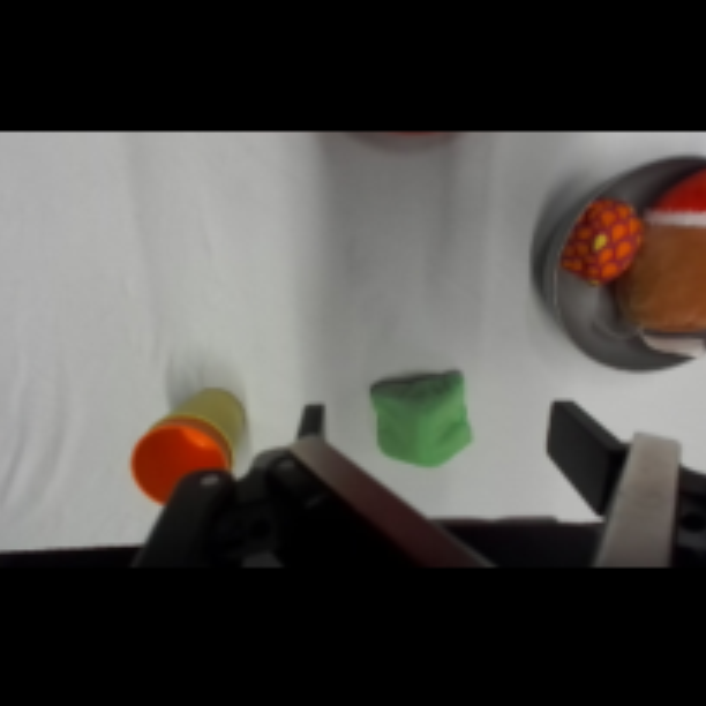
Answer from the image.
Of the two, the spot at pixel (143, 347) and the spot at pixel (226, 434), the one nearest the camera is the spot at pixel (226, 434).
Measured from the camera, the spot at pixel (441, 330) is 41.8 cm away.
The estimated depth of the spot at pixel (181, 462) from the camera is 39.6 cm.
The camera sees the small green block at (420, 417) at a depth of 40.0 cm.
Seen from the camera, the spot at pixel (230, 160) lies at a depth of 36.6 cm.
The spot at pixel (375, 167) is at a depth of 37.0 cm.
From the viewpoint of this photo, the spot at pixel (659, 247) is 32.5 cm away.
